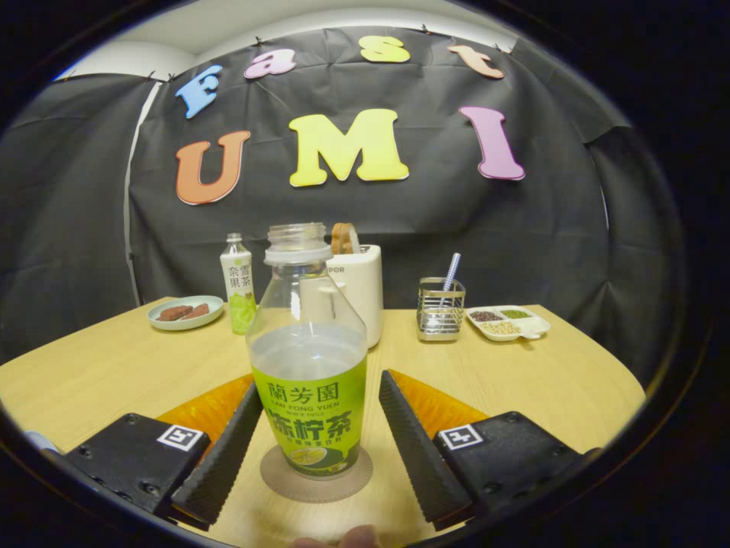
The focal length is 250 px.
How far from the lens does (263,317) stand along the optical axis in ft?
0.353

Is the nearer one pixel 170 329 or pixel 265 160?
pixel 170 329

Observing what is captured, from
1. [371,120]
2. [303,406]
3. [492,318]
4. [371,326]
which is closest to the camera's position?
[303,406]

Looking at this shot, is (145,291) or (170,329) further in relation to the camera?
(145,291)

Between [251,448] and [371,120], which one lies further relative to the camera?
[371,120]

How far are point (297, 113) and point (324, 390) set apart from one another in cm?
84.0

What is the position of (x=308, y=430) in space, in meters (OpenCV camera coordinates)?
(-0.026, 0.095, 0.102)

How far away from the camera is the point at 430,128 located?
575mm

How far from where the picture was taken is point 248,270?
404mm

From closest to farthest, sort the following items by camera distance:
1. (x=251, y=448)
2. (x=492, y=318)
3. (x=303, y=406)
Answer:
1. (x=303, y=406)
2. (x=251, y=448)
3. (x=492, y=318)

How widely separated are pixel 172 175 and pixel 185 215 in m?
0.218

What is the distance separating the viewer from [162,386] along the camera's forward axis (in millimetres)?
213

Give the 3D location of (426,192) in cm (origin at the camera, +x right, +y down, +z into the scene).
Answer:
(17.1, -24.9, 61.1)

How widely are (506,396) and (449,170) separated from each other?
1.998ft

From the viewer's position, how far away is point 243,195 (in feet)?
2.114

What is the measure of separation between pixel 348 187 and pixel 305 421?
638mm

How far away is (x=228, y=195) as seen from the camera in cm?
64.4

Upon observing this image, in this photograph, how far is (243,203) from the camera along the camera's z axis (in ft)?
2.126

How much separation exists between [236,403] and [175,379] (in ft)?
0.874

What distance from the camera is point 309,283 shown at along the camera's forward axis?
0.363 feet

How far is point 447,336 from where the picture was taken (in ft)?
1.272

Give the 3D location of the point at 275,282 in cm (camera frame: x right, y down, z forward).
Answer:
(-4.2, 0.5, 11.1)

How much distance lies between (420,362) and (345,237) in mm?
252
